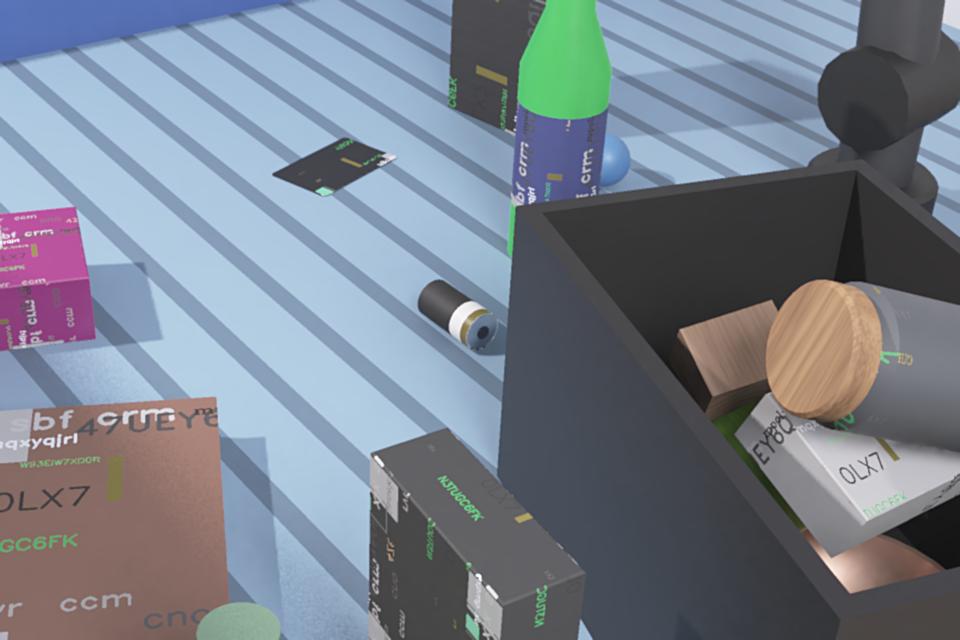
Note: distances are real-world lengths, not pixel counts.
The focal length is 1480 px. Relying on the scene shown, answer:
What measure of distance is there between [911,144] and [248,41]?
0.596m

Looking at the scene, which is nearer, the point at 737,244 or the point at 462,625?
the point at 462,625

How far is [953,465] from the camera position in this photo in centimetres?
66.0

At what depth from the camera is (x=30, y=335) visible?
0.897 m

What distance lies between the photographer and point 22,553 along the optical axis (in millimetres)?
710

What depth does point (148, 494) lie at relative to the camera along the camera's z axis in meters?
0.751

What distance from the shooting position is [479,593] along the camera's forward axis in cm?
51.9

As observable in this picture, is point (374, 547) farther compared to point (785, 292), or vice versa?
point (785, 292)

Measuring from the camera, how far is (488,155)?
3.784 ft

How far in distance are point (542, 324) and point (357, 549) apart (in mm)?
156

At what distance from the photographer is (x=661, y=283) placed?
0.774m

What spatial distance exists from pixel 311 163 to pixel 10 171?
0.222 metres

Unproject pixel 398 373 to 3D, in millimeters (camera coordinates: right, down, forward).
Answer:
(-50, 33, 898)

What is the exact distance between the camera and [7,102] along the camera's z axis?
1.192 meters

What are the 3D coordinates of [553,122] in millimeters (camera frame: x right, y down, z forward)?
(47, -127, 948)

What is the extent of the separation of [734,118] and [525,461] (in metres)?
0.555

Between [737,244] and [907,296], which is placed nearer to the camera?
[907,296]
